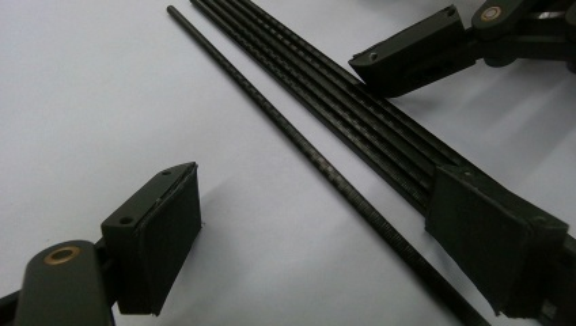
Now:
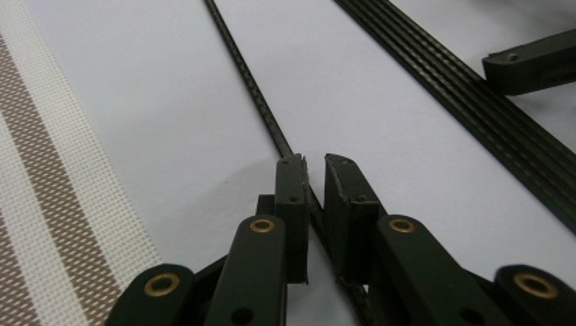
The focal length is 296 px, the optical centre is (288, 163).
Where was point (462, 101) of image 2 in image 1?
[335, 110]
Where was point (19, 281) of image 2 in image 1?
out of view
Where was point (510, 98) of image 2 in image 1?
[391, 100]
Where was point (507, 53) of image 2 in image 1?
[368, 52]
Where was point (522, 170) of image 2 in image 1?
[396, 179]
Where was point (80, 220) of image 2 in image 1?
out of view
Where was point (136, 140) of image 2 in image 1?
out of view
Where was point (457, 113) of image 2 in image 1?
[329, 124]
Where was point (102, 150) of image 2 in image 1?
out of view
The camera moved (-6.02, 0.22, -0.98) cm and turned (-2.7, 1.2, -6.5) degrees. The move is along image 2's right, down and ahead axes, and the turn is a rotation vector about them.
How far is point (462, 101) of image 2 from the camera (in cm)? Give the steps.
Same point in image 1: (335, 110)
Lens distortion: small
Without the rotation = (335, 110) rotated by (2.7, -1.2, 6.5) degrees = (336, 101)
Shift in x = 336 - 462 = -126 px
Pixels from centre = 336 - 288 = 48 px
Depth = (focal length * move right - pixels from centre * move ahead) / shift = (296 * (-6.02) - 48 * (-0.98)) / (-126) = (-1781.92 - (-47.04)) / (-126) = -1734.88 / (-126) = 13.8 cm
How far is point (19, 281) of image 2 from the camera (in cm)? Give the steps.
Same point in image 1: out of view, so can't triangulate
Estimated depth ~ 9.4 cm
